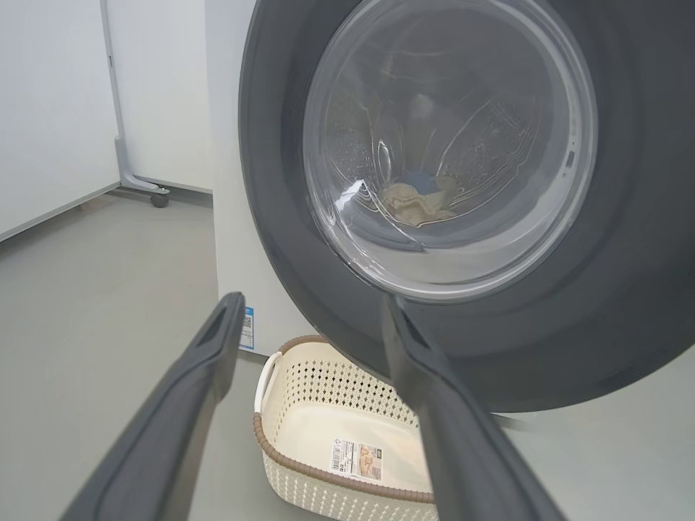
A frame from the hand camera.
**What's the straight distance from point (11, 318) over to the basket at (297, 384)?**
Looks like 64.0 cm.

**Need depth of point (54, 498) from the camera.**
About 42.9 cm from the camera.

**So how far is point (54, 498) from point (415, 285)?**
Straight line: 57.1 cm.

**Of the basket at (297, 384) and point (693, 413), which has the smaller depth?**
Closer: the basket at (297, 384)

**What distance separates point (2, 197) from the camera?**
76.9 cm or so.

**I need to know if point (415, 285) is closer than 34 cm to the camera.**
No.

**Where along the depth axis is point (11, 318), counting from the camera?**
66.9 cm.

